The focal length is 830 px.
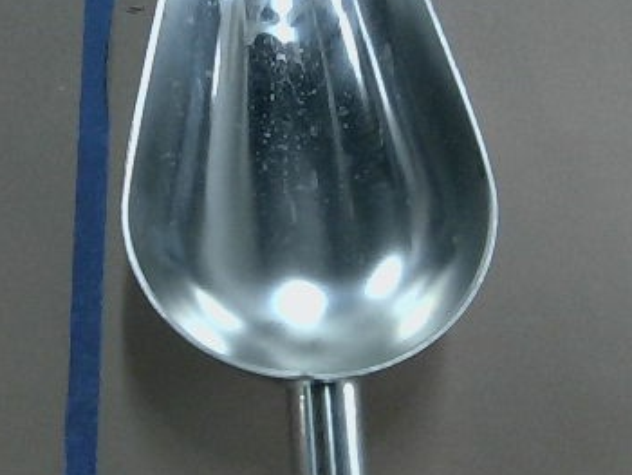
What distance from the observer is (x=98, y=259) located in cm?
25.7

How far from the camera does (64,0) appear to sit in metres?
0.27

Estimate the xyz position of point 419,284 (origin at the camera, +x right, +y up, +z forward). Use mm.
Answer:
(29, -13, 239)

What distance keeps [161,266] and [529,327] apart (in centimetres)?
11.5

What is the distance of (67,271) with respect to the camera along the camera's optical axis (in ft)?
0.84

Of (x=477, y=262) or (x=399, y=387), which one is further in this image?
(x=399, y=387)

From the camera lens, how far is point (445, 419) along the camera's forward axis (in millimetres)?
257

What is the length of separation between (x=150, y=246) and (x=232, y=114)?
5.1cm

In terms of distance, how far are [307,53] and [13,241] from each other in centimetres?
10.9

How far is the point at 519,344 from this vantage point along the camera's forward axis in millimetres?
262

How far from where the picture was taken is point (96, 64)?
26.6 cm

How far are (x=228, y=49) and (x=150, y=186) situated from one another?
0.178ft

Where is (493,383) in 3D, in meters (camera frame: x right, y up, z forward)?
(0.054, -0.045, 0.260)

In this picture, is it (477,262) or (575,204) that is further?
(575,204)

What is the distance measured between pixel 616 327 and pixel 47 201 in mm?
182

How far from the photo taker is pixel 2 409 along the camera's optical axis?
250 mm

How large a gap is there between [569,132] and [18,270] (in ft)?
0.59

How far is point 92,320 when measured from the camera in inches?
10.02

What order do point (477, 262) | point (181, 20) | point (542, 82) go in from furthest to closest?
1. point (542, 82)
2. point (181, 20)
3. point (477, 262)

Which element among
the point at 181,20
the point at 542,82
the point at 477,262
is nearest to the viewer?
the point at 477,262

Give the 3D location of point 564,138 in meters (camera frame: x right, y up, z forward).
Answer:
(0.080, 0.032, 0.272)

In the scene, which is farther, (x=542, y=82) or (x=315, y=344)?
(x=542, y=82)

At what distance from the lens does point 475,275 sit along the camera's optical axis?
225 millimetres
